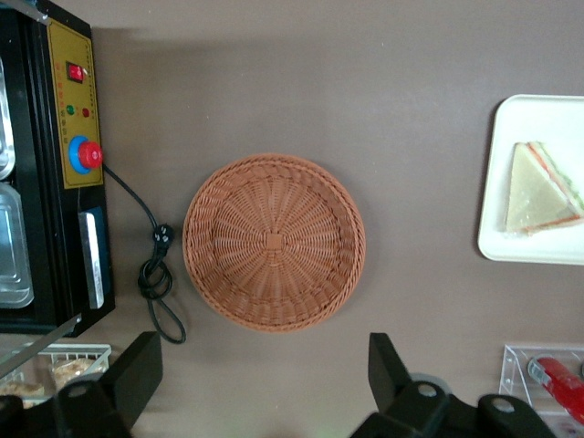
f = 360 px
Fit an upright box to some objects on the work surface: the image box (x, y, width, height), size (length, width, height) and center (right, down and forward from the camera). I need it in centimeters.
- round wicker basket: [182, 154, 183, 178]; [28.4, 28.1, 6.0]; [-2.8, 4.1, 58.7] cm

